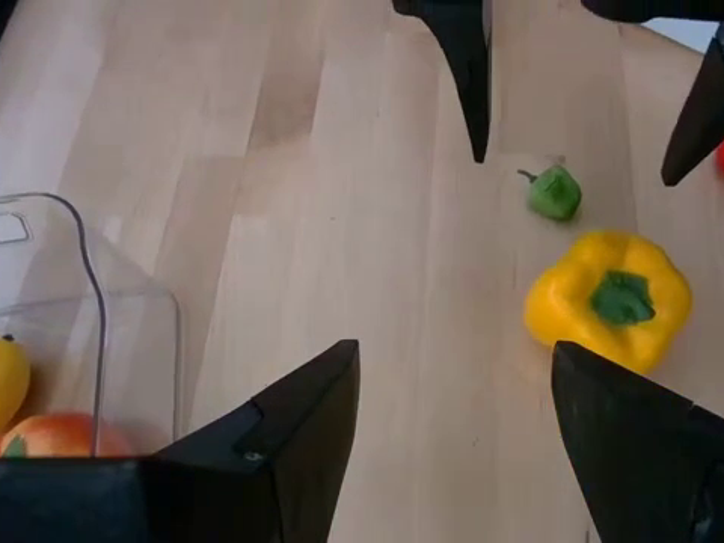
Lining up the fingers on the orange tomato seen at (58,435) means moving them 19.5 cm left and 10.6 cm down.
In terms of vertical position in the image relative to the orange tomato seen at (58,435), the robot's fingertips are further up.
